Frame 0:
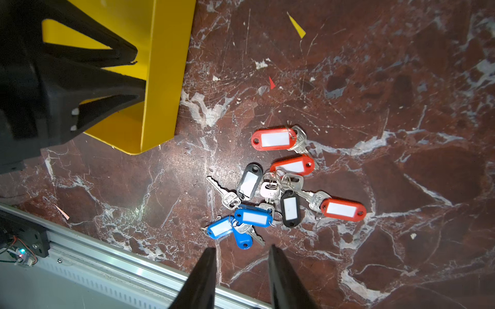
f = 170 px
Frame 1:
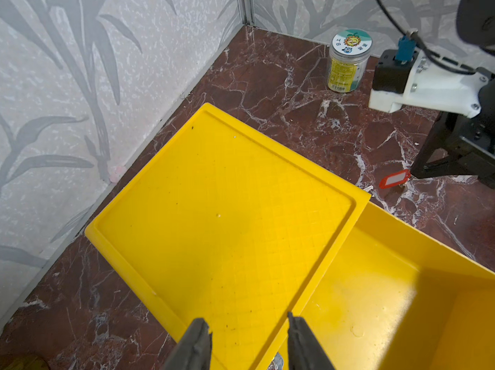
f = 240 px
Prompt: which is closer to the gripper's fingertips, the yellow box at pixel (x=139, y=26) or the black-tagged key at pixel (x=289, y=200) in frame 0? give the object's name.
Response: the black-tagged key

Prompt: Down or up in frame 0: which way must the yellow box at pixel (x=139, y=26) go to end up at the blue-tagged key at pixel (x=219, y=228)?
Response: down

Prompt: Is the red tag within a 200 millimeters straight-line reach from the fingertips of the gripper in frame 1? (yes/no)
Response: no

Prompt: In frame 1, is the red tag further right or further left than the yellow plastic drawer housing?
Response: right

